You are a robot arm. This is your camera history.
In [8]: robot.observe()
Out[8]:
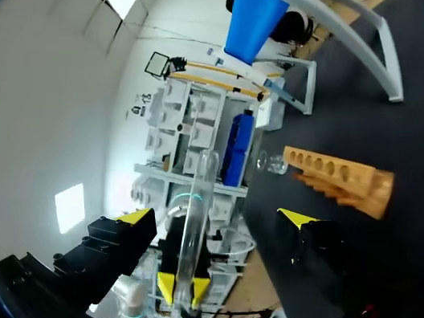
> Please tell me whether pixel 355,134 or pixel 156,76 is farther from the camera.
Pixel 156,76 is farther.
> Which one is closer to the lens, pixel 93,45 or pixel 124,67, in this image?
Pixel 93,45, I think.
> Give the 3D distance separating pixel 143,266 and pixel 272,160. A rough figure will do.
About 2.8 m.
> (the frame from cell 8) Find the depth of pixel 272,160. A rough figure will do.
The depth is 0.5 m.
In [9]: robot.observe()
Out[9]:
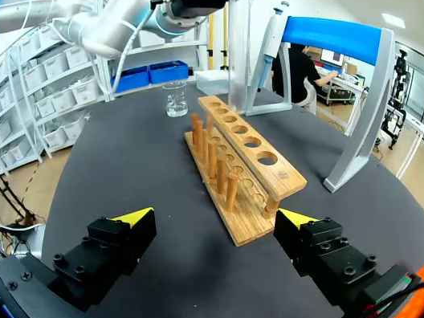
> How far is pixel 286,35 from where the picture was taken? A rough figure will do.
It's roughly 0.3 m from the lens.
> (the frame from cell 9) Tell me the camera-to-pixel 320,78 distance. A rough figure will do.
Around 1.3 m.
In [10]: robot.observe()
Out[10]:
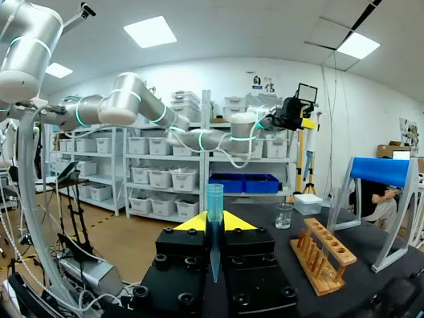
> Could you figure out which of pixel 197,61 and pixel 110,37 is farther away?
Pixel 197,61 lies farther out.
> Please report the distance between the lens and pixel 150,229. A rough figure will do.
That's 2.0 m.
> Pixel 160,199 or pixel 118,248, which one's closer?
Should be pixel 118,248.
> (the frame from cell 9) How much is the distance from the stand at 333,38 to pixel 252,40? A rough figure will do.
Somewhere around 2.6 m.
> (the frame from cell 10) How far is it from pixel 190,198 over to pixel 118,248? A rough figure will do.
Estimated: 1.3 m.
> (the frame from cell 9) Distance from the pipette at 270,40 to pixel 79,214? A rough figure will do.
0.5 m or so.
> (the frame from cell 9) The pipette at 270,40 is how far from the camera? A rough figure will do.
It's roughly 0.3 m from the lens.
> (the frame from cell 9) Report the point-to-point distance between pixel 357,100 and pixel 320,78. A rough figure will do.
Just about 0.5 m.
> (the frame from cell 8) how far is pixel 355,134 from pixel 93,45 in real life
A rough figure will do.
Roughly 2.5 m.
